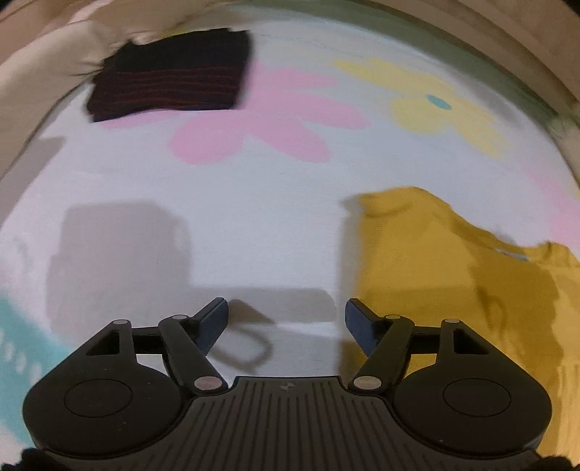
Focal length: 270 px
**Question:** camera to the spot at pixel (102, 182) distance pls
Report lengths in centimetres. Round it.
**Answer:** About 19cm.

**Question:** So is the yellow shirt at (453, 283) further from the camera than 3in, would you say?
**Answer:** Yes

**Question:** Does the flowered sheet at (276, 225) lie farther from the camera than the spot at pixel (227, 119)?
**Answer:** No

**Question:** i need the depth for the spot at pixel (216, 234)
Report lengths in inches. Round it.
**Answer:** 7in.

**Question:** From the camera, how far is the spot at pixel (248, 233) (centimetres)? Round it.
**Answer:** I'd estimate 19cm.

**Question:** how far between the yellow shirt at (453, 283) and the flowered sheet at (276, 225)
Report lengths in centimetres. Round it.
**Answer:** Around 15cm.

